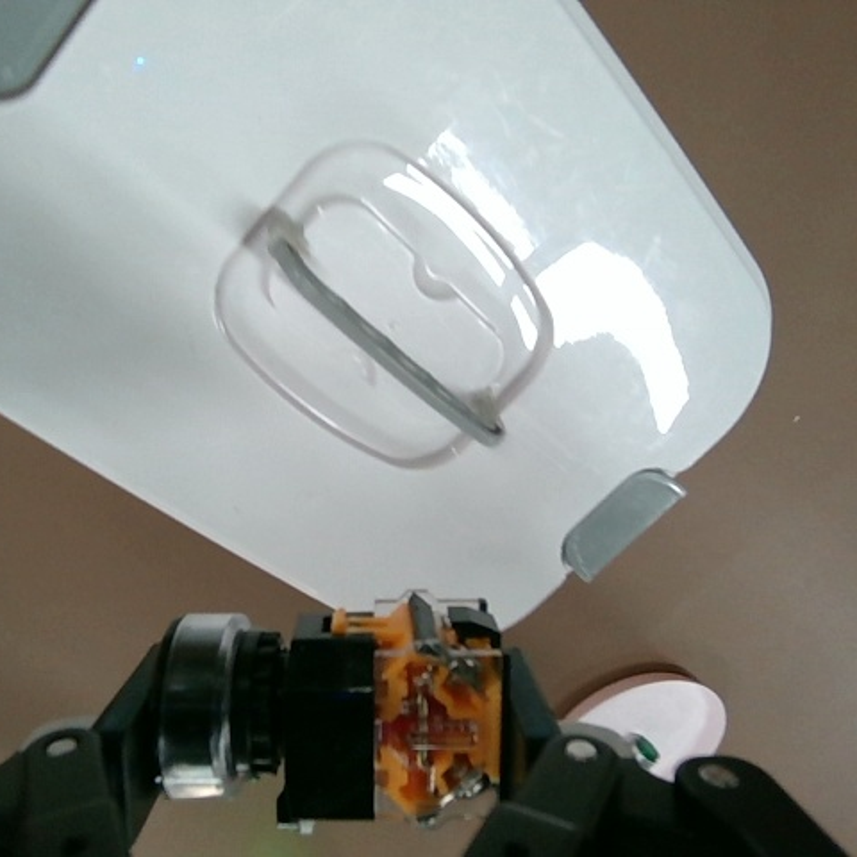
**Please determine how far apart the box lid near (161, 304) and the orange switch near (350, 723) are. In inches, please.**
roughly 6.6 inches

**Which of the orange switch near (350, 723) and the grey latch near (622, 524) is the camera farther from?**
the grey latch

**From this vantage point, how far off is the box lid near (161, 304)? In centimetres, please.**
roughly 24.2 centimetres

